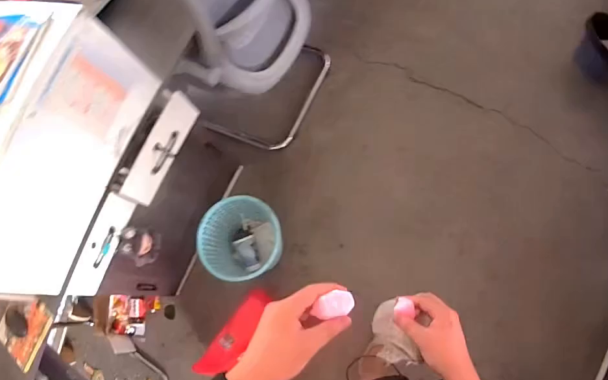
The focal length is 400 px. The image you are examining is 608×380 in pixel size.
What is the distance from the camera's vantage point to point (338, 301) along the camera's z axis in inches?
16.80

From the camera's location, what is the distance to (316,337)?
409mm

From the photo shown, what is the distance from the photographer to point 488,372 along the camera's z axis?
144.2 cm

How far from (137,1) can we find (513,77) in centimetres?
153.3

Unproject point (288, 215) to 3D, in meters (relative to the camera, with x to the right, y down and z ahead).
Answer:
(-0.062, 0.102, 1.611)

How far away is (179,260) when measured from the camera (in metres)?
1.309

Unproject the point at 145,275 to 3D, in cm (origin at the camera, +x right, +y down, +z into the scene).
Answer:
(-48.7, 25.9, 114.4)

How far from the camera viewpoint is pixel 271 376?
38.9cm

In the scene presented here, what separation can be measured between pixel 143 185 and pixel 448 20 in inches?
59.57

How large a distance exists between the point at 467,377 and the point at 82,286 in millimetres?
947

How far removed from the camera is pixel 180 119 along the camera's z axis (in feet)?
3.221

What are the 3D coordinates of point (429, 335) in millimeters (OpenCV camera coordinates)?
(175, 190, 497)

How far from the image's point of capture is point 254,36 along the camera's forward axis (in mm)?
1142

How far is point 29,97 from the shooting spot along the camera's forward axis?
58.5cm

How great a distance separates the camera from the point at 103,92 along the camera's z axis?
2.480ft

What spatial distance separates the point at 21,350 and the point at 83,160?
0.560 metres

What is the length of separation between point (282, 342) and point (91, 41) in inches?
26.04
